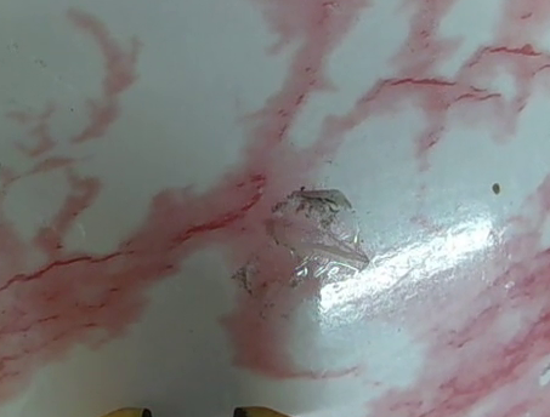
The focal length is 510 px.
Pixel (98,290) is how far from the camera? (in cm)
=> 8.2 cm
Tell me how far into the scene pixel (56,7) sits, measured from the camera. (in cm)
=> 6.5 cm
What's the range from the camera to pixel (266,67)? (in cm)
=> 7.4 cm
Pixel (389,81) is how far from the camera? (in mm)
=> 78 mm
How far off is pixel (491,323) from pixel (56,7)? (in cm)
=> 10.2 cm
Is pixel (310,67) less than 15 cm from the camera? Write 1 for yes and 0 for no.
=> 1
